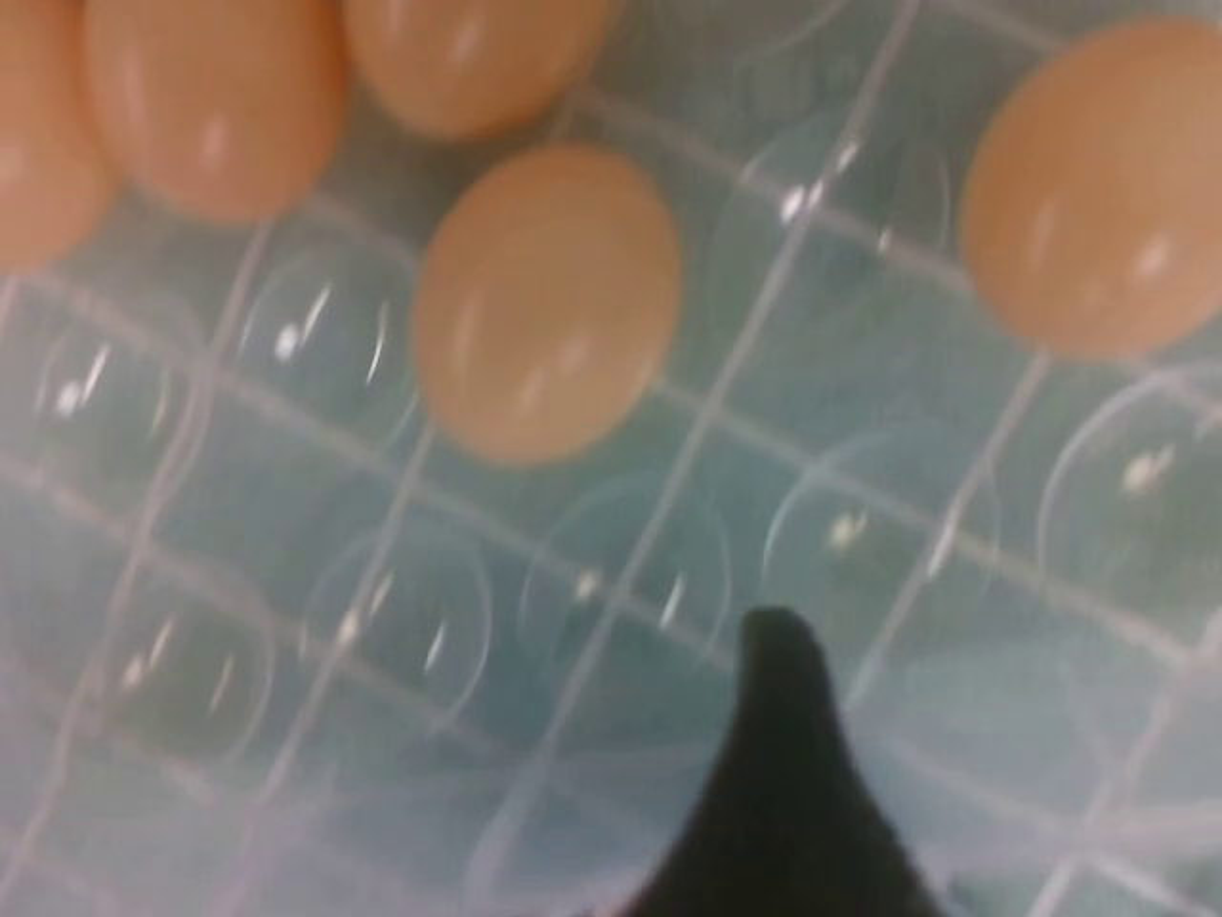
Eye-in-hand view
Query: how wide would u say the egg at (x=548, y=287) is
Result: around 4.2 cm
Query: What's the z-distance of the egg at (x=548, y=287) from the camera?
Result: around 18.3 cm
